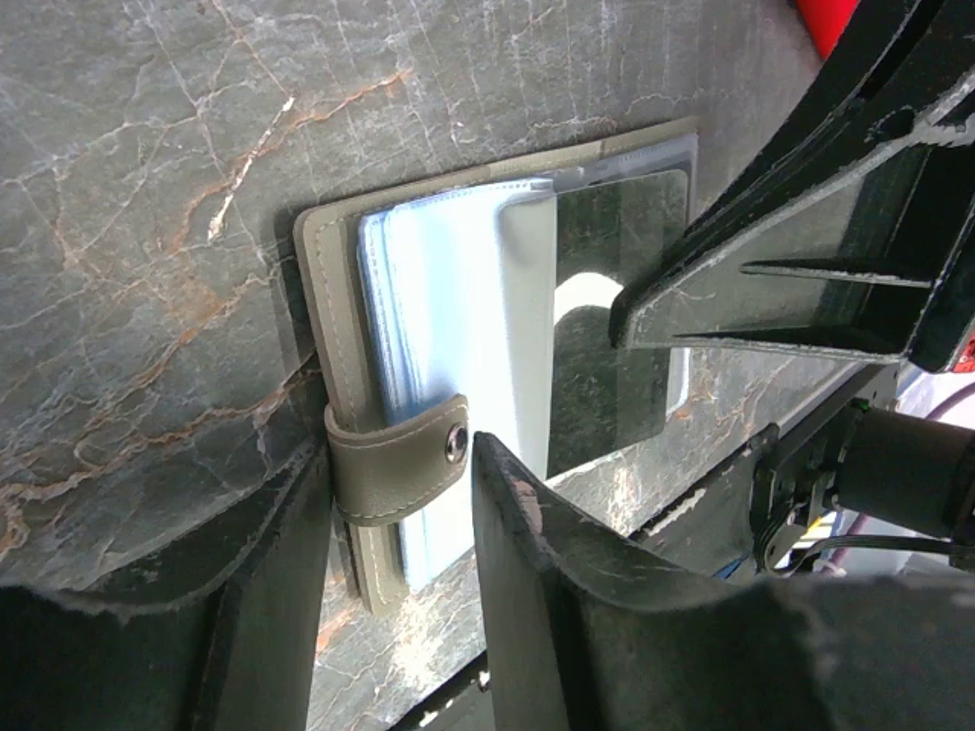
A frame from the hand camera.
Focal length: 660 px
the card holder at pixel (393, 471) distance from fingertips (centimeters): 0.6
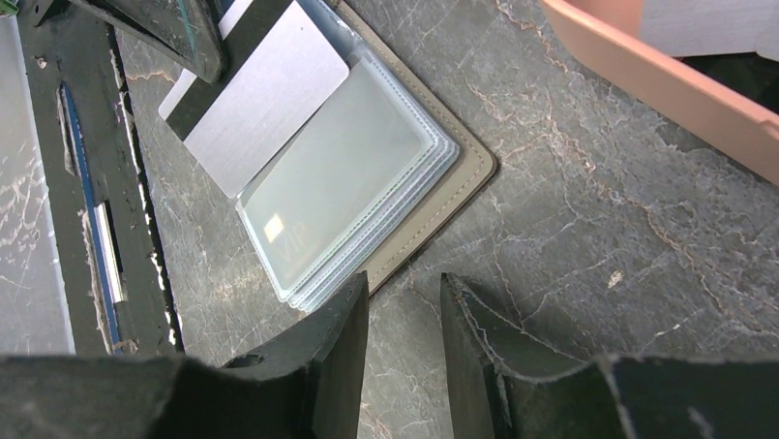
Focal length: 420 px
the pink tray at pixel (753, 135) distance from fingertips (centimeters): 10.4
